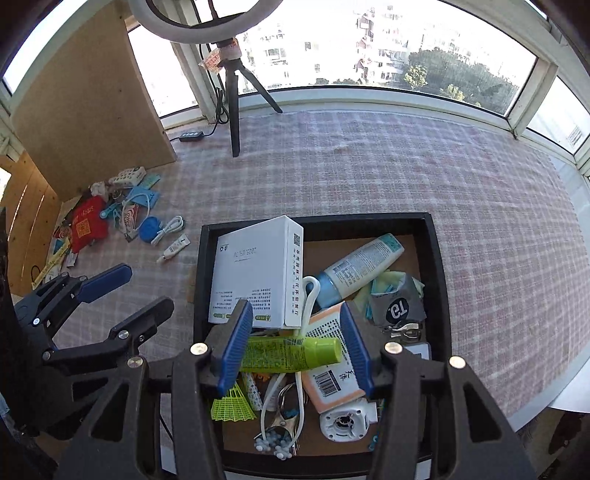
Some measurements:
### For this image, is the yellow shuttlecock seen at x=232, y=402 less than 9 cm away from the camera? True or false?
False.

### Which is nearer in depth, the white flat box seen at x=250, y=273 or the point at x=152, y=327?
The point at x=152, y=327 sits closer.

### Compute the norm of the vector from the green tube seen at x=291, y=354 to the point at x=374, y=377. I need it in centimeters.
Around 16.1 cm.

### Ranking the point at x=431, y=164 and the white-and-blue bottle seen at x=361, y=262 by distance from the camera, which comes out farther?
Farther: the point at x=431, y=164

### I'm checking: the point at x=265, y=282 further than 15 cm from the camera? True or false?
True.

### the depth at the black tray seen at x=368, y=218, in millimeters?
It's 280 mm away.

